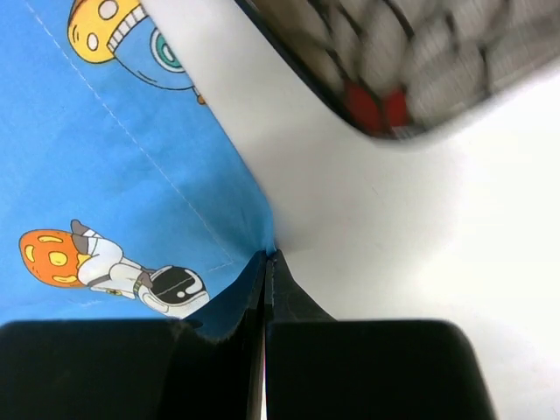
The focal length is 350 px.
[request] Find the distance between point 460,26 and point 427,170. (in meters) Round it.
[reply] Going straight from point 460,26 to point 427,170 covers 0.05 m.
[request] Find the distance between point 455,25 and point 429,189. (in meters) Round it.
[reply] Going straight from point 455,25 to point 429,189 covers 0.06 m.
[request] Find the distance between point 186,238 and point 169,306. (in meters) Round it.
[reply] Going straight from point 186,238 to point 169,306 covers 0.05 m.
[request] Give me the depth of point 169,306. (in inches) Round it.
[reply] In camera coordinates, point 169,306 has a depth of 7 in.
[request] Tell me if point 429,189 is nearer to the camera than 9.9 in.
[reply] yes
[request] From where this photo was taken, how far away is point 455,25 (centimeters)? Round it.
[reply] From the viewpoint of this photo, point 455,25 is 7 cm away.
